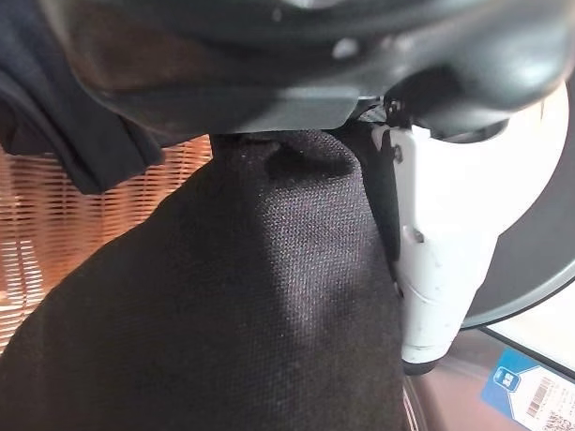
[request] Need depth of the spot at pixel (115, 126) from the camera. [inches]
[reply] Its depth is about 7.9 in.
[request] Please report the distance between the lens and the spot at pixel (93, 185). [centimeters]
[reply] 22.3 cm.
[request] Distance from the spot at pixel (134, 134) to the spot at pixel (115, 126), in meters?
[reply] approx 0.013 m
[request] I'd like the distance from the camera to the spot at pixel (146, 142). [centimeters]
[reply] I'd say 22.0 cm.
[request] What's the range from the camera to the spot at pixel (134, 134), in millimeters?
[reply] It's 212 mm away.
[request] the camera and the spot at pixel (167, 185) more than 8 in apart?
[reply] yes
